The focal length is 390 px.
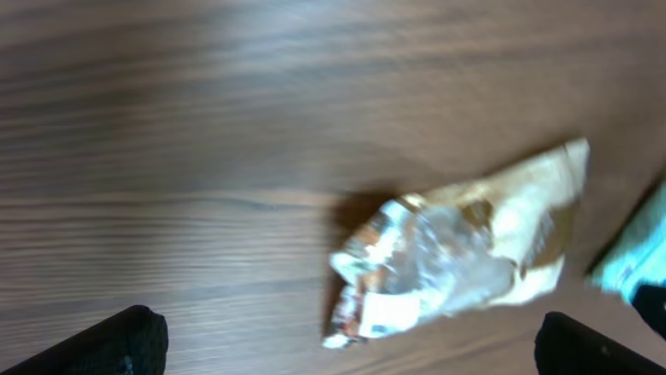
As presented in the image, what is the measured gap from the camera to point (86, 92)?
21.7 cm

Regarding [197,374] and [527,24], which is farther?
[197,374]

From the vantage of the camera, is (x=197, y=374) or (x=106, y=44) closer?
(x=106, y=44)

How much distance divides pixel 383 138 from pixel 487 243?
0.353 feet

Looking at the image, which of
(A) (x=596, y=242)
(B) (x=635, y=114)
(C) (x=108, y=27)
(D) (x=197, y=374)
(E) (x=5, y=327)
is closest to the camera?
(C) (x=108, y=27)

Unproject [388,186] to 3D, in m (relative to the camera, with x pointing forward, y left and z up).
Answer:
(0.286, -0.041, 0.000)

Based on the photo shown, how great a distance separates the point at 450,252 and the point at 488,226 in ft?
0.11

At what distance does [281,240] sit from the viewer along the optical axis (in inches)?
10.96

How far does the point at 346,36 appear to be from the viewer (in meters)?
0.24

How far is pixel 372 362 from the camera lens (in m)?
0.35

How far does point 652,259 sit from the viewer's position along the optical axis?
0.36 metres

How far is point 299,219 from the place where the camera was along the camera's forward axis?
0.28 metres

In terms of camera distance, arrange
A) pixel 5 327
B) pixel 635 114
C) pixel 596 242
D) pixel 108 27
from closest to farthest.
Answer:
pixel 108 27
pixel 5 327
pixel 635 114
pixel 596 242

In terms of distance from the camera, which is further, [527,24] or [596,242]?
[596,242]

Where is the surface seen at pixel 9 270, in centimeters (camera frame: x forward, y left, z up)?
(23.9, 19.3, -4.9)

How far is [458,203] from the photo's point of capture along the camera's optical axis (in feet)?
0.94

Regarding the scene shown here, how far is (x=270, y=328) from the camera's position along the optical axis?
0.30 metres

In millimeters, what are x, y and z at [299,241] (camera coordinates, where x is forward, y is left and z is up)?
(283, 24, -39)

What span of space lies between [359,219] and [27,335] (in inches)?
9.03

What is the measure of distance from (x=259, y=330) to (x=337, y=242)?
9.2 centimetres

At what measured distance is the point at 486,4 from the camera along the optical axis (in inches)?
10.09

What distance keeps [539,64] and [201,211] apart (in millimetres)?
261

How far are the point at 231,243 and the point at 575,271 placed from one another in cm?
32.8
